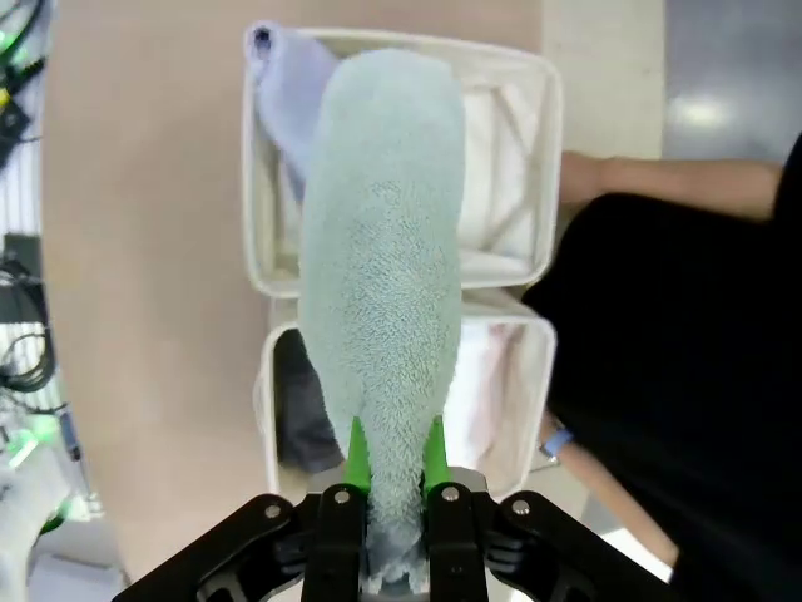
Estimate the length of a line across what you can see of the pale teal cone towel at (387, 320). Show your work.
Real span ~ 6.3 cm
Edge pixels: (298, 318), (460, 322)
Apparent span = sqrt((460 - 298)**2 + (322 - 318)**2) = 162 px
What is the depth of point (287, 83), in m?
0.269
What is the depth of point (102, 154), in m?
0.404
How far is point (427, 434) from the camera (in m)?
0.129
